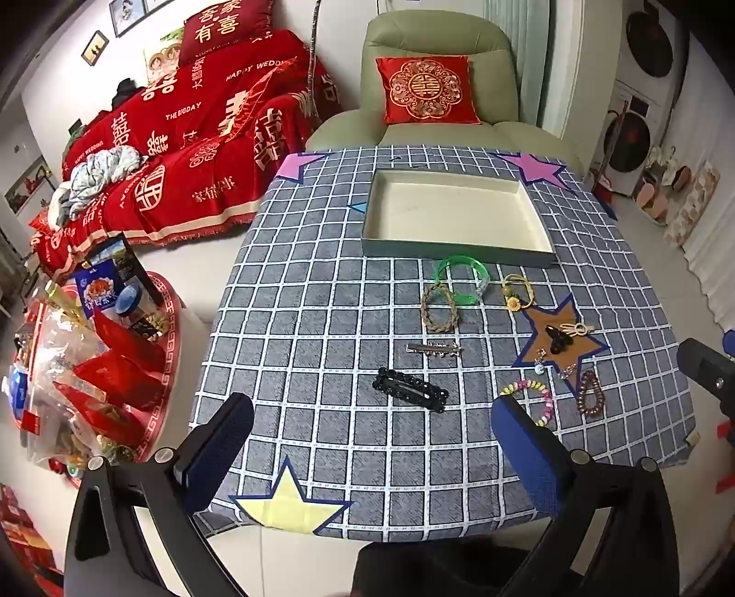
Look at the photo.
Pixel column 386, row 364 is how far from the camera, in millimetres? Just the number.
318
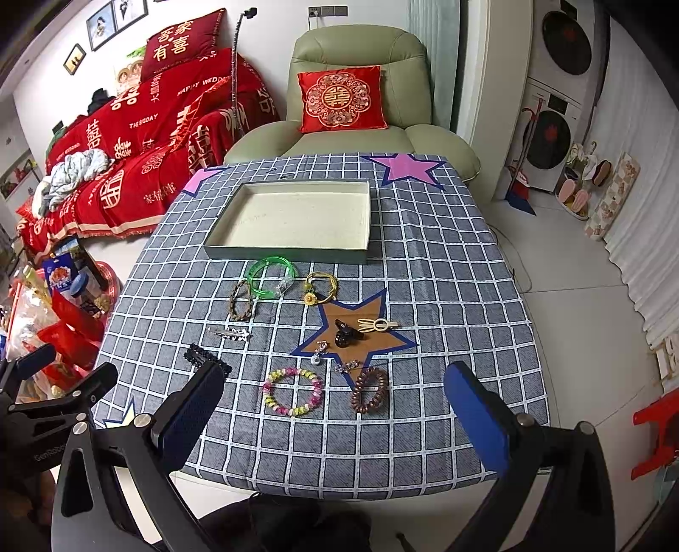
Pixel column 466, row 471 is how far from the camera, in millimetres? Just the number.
227
